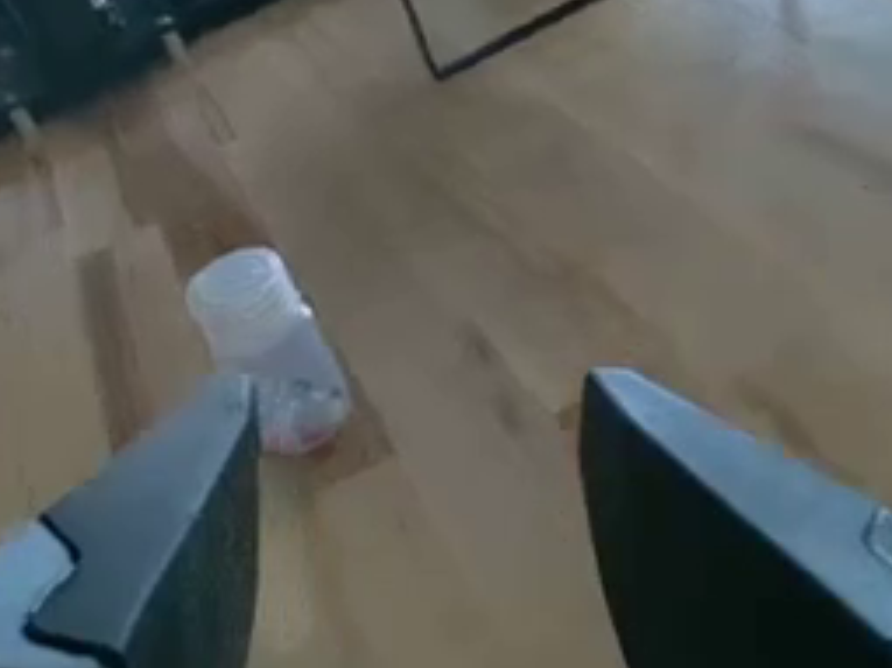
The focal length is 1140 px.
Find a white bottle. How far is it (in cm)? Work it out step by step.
Position in the image: (243, 295)
Opposite edges: (224, 256), (319, 446)
Apparent span = sqrt((319 - 224)^2 + (446 - 256)^2) = 212 px
Actual span ≈ 6.9 cm
Distance from the camera = focal length * actual span / apparent span = 1140 * 6.9 / 212 = 37.1 cm
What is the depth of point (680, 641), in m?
0.083
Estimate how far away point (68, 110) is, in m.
0.716
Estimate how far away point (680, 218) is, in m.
0.391
